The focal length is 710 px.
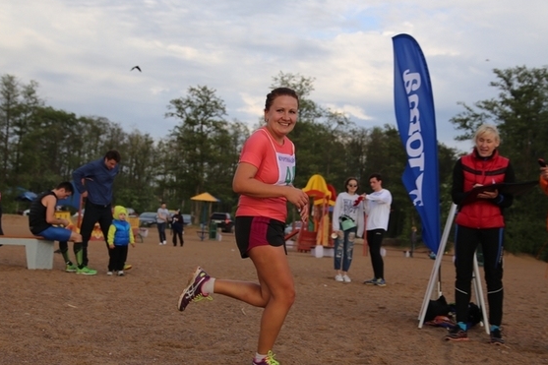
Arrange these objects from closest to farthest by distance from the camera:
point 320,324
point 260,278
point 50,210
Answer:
point 260,278
point 320,324
point 50,210

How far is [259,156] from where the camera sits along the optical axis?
452 centimetres

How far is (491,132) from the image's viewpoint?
21.0 ft

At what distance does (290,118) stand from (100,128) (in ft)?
249

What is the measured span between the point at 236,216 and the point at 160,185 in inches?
2372

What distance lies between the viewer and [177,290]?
9812 mm

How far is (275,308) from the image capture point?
15.0 ft

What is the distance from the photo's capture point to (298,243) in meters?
27.6

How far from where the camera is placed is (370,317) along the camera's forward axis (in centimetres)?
785

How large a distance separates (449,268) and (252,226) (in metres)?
17.2

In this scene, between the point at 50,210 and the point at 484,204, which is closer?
the point at 484,204

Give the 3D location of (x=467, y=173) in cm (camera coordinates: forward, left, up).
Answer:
(655, -178, 8)

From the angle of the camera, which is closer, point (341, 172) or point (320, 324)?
point (320, 324)

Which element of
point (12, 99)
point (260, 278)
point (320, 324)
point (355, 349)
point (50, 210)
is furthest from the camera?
point (12, 99)

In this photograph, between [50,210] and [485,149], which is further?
[50,210]

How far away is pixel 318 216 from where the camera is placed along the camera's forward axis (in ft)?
91.9

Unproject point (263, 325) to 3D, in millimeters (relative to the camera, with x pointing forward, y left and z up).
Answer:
(4629, 70, -927)

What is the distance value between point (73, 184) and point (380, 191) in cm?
507

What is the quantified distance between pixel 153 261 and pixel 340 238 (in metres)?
5.44

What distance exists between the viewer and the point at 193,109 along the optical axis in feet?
187

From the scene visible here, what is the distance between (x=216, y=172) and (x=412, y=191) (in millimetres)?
52834

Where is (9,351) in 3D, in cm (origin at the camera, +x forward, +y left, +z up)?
(512, 190, -121)

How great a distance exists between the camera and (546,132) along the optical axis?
41.7m
